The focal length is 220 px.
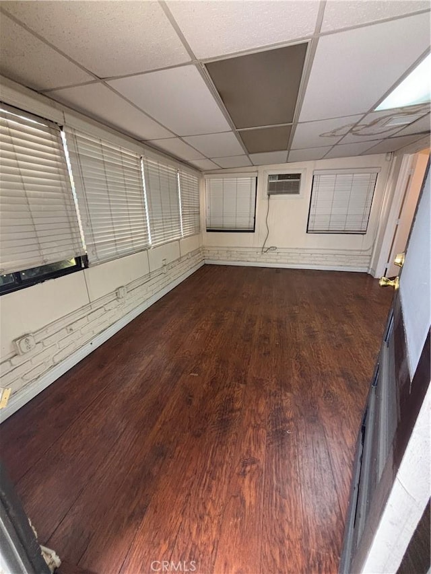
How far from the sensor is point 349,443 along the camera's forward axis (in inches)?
55.6

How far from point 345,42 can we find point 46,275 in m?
2.57

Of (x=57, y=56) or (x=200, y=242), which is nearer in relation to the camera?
(x=57, y=56)

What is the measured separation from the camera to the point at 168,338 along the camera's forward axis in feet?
8.56

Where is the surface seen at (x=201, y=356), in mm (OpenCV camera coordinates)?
(-149, 713, 2273)

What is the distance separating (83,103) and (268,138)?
7.03ft

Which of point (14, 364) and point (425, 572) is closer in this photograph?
point (425, 572)

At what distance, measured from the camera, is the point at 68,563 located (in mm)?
938

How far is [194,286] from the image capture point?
14.1ft

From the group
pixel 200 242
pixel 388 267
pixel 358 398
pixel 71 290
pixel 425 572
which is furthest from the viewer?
pixel 200 242

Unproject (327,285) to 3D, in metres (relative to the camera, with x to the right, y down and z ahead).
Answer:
(2.15, -0.03, 4.25)

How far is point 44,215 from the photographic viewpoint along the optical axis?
1790 millimetres

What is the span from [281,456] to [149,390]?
1107 millimetres

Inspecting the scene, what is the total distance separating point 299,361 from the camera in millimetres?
2176

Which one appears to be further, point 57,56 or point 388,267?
point 388,267

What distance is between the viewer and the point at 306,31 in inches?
45.7

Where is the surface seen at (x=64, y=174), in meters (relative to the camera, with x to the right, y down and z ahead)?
(-1.34, -1.00, 1.96)

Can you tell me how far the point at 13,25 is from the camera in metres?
1.06

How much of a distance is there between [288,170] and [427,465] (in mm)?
5275

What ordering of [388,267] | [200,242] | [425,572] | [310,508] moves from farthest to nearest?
[200,242]
[388,267]
[310,508]
[425,572]

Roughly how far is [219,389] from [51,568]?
122cm

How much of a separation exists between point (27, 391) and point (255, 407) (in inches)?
70.7

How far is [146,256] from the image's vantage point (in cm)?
323
